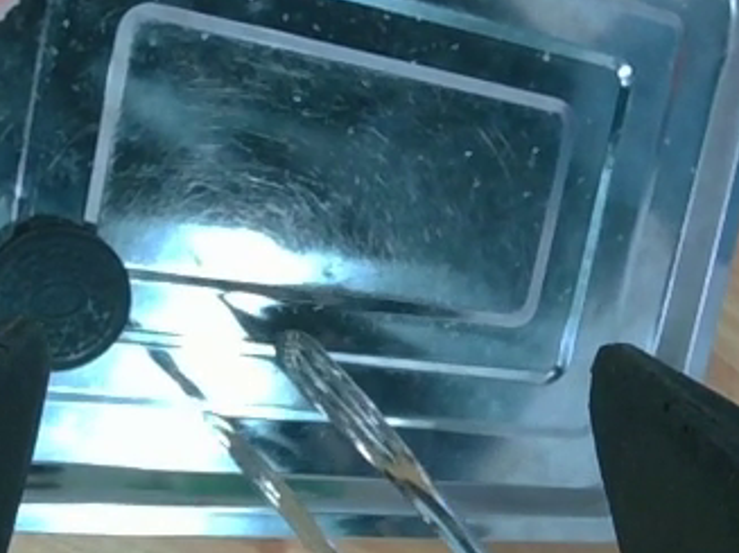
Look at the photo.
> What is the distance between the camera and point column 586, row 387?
41.0 centimetres
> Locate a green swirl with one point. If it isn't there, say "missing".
missing
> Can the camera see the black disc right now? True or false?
true
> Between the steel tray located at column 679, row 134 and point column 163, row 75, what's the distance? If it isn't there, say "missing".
21.4 centimetres
